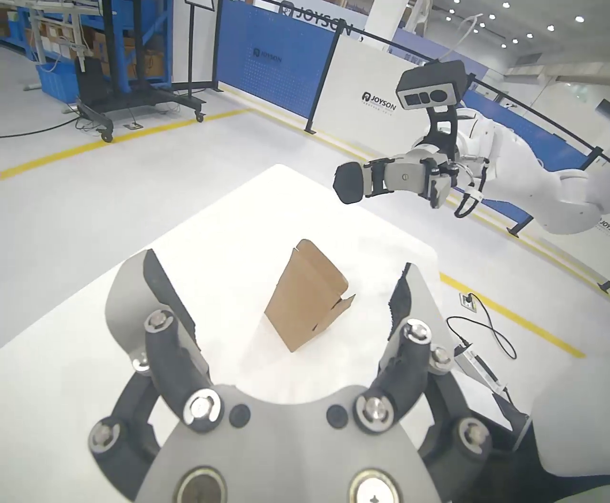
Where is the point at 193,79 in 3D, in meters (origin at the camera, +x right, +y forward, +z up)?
(-1.275, 2.832, 2.282)

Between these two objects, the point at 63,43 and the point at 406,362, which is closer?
the point at 406,362

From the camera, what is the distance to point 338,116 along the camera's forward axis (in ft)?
9.14

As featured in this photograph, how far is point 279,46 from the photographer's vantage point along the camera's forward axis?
2.59 metres

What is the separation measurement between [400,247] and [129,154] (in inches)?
75.17

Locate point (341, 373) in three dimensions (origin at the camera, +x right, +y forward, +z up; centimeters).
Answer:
(7.7, 34.7, -18.1)

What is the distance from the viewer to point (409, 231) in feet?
6.65

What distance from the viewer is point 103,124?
61.18 inches

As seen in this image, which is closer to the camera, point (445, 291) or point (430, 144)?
point (430, 144)

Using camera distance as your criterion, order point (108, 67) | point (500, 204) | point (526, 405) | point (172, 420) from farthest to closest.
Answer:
point (500, 204)
point (108, 67)
point (526, 405)
point (172, 420)

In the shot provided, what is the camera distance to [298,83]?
2741 mm

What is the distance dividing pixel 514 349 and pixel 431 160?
72.34 inches

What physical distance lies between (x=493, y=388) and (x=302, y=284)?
1.41 metres

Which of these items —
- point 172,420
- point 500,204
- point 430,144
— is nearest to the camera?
point 172,420

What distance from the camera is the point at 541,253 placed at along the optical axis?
8.217 ft

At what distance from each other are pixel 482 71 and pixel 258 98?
10.886ft

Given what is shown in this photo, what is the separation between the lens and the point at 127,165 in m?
1.51

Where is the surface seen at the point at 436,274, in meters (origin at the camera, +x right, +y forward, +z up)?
(0.406, 0.628, -0.052)

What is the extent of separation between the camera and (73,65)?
175.1cm

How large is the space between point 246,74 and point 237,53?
262 mm

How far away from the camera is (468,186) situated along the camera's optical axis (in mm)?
306

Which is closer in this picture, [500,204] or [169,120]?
[169,120]

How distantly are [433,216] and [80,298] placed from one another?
9.097ft
